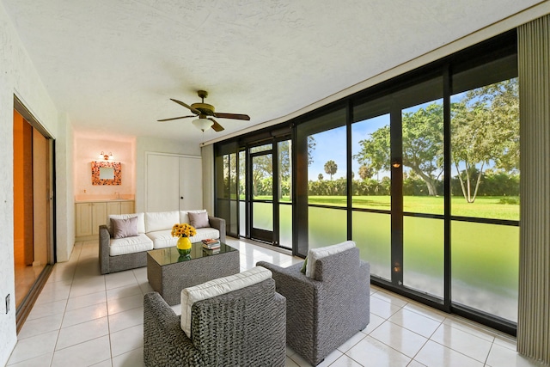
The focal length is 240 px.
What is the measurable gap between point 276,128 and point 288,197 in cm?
147

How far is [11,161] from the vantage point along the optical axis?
2.00 meters

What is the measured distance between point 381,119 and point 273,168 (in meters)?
2.52

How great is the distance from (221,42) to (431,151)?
8.13ft

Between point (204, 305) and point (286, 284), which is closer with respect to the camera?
point (204, 305)

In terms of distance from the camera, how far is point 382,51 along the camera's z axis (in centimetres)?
238

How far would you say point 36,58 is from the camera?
95.4 inches

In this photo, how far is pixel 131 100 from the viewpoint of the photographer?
361 centimetres

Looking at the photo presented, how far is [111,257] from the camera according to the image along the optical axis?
3.53 meters

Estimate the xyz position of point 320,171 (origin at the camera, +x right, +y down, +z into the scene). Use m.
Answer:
(0.76, -0.20, 4.02)

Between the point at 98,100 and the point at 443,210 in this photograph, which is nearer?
the point at 443,210

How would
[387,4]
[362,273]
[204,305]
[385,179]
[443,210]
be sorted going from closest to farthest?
[204,305] → [387,4] → [362,273] → [443,210] → [385,179]

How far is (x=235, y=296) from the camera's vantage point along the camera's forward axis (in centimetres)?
124

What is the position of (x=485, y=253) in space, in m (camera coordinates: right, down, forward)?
(2.02, 0.67, 2.28)

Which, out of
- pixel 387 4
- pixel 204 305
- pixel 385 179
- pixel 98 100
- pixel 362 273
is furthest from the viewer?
pixel 98 100

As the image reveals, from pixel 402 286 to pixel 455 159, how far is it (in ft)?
5.21

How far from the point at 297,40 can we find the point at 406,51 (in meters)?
1.13

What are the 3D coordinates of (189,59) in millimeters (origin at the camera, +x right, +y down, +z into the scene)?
(-895, -1296, 2488)

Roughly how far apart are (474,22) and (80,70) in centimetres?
393

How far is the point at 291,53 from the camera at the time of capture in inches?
95.1

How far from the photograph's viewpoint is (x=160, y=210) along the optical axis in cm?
652

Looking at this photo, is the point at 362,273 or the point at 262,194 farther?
the point at 262,194

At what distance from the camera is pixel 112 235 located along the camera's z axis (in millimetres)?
3928
